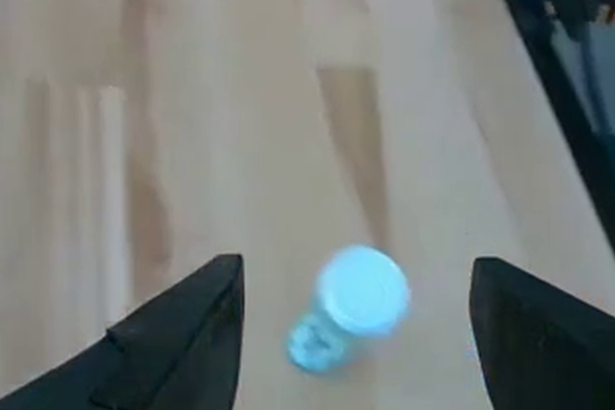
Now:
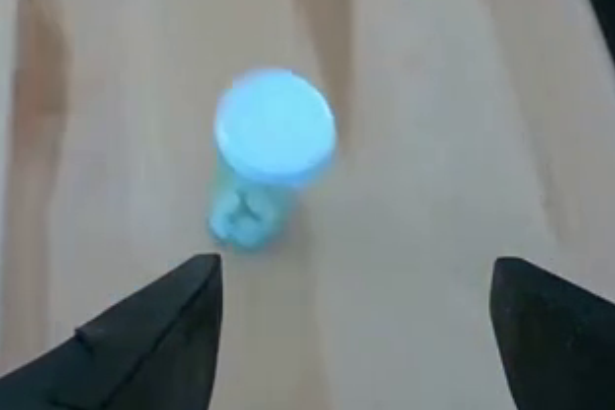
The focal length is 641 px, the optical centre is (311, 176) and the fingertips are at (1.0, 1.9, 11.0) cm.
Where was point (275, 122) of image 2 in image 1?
[368, 288]
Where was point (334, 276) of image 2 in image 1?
[388, 393]
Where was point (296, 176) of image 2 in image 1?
[384, 329]
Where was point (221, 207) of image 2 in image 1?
[297, 337]
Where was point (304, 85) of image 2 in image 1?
[385, 259]
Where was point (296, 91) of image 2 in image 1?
[380, 264]
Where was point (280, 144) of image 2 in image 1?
[372, 306]
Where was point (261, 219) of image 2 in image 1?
[330, 347]
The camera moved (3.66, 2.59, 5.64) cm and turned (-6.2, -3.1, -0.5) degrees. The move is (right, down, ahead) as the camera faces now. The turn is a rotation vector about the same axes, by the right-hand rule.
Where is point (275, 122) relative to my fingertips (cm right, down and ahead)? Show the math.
In image 1: (368, 288)
Lens distortion: small
Corrected for the turn = (368, 288) rotated by (6.2, 3.1, 0.5) degrees = (402, 219)
Disparity in x = 402 - 275 = 127 px
Pixels from centre = 402 - 311 = 91 px
Depth = (focal length · move right - pixels from centre · move ahead) / disparity = (641 · 3.66 - 91 · 5.64) / 127 = (2346.06 - 513.24) / 127 = 1832.82 / 127 = 14.4 cm
Right of the camera = (x - centre x) · depth / focal length = (275 - 311) · 14.4 / 641 = -0.8 cm
Down from the camera = (y - centre y) · depth / focal length = (122 - 176) · 14.4 / 641 = -1.2 cm
From the fingertips = (right, down, depth) - fingertips = (-0.8, -1.2, 14.4) - (1.0, 1.9, 11.0) = (-1.8, -3.1, 3.4) cm
Would the fingertips close on that exact spot? no
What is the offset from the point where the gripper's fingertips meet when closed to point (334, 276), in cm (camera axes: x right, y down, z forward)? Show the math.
In image 1: (388, 393)
Lens distortion: small
Corrected for the turn = (388, 393) rotated by (6.2, 3.1, 0.5) degrees = (419, 320)
Disparity in x = 419 - 334 = 85 px
Pixels from centre = 419 - 311 = 108 px
Depth = (focal length · move right - pixels from centre · move ahead) / disparity = (641 · 3.66 - 108 · 5.64) / 85 = (2346.06 - 609.12) / 85 = 1736.94 / 85 = 20.4 cm
Right of the camera = (x - centre x) · depth / focal length = (334 - 311) · 20.4 / 641 = 0.7 cm
Down from the camera = (y - centre y) · depth / focal length = (276 - 176) · 20.4 / 641 = 3.2 cm
From the fingertips = (right, down, depth) - fingertips = (0.7, 3.2, 20.4) - (1.0, 1.9, 11.0) = (-0.3, 1.3, 9.4) cm
Would the fingertips close on that exact spot? no
